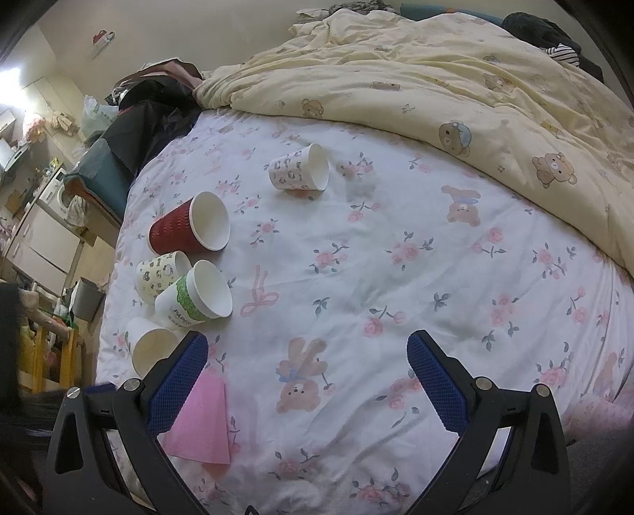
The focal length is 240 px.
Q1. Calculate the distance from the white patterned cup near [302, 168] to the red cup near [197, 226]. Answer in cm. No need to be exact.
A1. The distance of the white patterned cup near [302, 168] from the red cup near [197, 226] is about 16 cm.

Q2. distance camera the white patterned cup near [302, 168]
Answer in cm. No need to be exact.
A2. The distance from the camera to the white patterned cup near [302, 168] is 31 cm.

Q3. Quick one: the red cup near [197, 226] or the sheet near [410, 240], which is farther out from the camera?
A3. Of the sheet near [410, 240] and the red cup near [197, 226], the one with the larger depth is the red cup.

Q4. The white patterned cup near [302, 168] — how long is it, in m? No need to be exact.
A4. Physically, the white patterned cup near [302, 168] is about 0.09 m in length.

